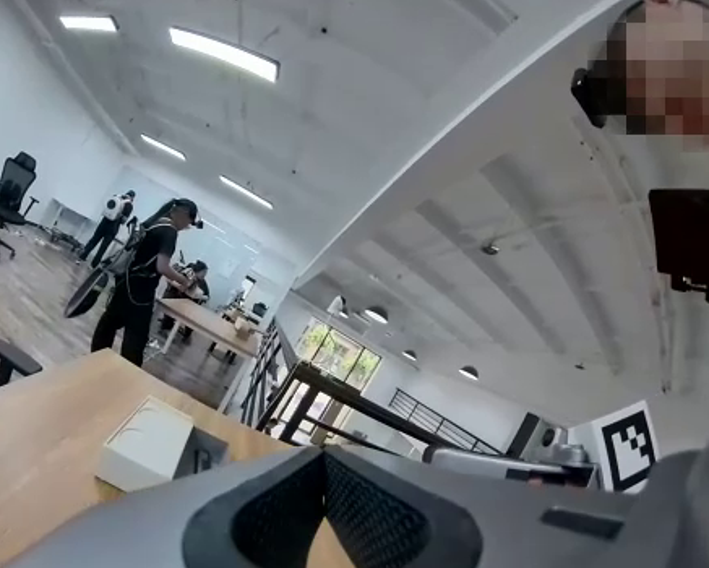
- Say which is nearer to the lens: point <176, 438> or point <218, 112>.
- point <176, 438>
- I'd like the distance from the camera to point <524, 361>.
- 5.24 metres
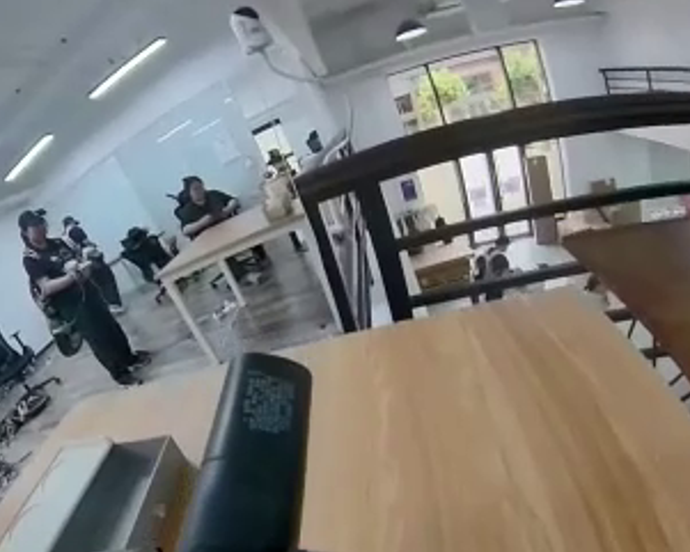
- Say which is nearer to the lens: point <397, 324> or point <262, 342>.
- point <397, 324>
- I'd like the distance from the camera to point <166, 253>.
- 4.03 metres
